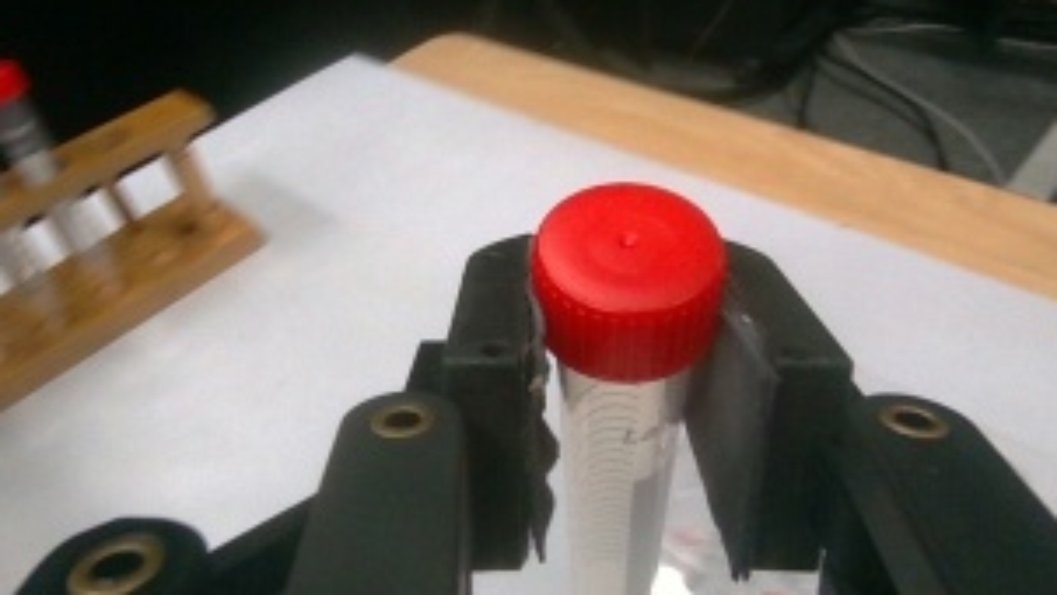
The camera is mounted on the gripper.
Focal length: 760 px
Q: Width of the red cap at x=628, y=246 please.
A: 17mm
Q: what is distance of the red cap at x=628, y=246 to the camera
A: 72mm
